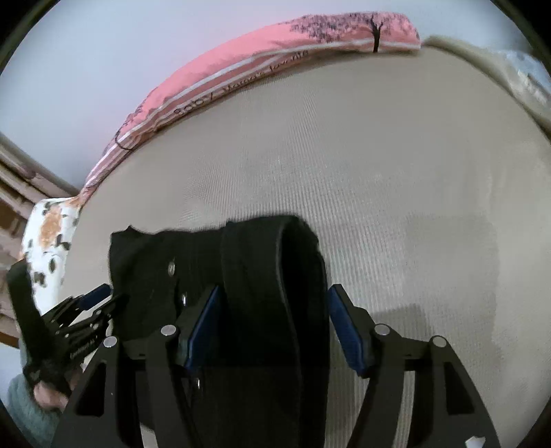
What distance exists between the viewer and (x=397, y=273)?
12.1 centimetres

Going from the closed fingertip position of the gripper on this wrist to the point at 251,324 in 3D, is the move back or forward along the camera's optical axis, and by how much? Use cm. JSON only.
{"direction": "back", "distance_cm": 2.1}

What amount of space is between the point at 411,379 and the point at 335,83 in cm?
32.9

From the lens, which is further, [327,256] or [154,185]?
[154,185]

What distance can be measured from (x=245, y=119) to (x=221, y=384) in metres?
0.301

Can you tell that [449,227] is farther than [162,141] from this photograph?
No

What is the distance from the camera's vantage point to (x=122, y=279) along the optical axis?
0.636 ft

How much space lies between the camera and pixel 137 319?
0.567 feet

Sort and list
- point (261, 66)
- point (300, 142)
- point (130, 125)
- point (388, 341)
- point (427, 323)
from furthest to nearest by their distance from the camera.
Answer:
1. point (130, 125)
2. point (261, 66)
3. point (300, 142)
4. point (427, 323)
5. point (388, 341)

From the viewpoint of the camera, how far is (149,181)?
311 mm

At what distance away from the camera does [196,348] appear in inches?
2.77

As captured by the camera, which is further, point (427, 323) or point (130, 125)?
point (130, 125)

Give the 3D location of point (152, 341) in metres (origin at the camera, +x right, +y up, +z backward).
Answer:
(-0.047, -0.041, -0.064)

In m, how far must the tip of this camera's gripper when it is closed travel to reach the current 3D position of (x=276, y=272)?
0.027

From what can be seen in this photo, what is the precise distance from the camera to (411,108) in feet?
0.548

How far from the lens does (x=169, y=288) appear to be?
161mm

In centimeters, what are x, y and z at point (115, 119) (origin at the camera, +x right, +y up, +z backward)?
(-54.0, 39.2, -49.2)

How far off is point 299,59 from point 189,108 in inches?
8.93

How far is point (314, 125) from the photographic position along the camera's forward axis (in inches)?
8.16

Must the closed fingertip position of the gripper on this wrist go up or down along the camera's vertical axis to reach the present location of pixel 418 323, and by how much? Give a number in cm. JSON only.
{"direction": "down", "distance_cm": 2.0}

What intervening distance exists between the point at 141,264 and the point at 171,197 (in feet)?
0.353

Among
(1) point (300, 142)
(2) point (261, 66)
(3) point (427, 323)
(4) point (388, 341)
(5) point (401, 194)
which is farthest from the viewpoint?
(2) point (261, 66)

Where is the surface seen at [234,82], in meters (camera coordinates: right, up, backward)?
(-0.069, 0.263, -0.297)

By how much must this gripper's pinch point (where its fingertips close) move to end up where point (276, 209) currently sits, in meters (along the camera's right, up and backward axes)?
(0.001, 0.057, -0.051)

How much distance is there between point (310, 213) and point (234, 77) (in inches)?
11.49

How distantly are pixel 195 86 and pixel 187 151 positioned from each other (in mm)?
131

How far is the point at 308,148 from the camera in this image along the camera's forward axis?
19.6cm
